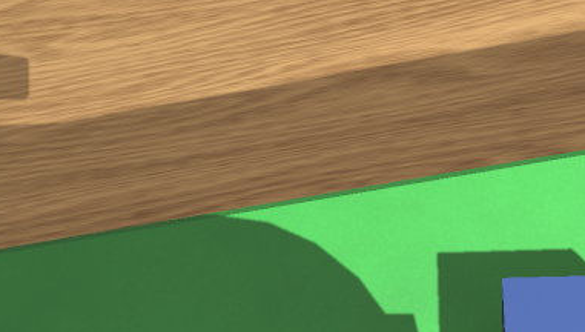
Of the two, the point at (464, 111) and the point at (277, 217), the one nearest the camera is the point at (277, 217).
Measured from the camera, the point at (393, 79) is 1.201 m away.
In camera coordinates, the point at (333, 29) has a depth of 1.243 m.
From the point at (333, 29) to the point at (277, 217) it is 1.040 m.
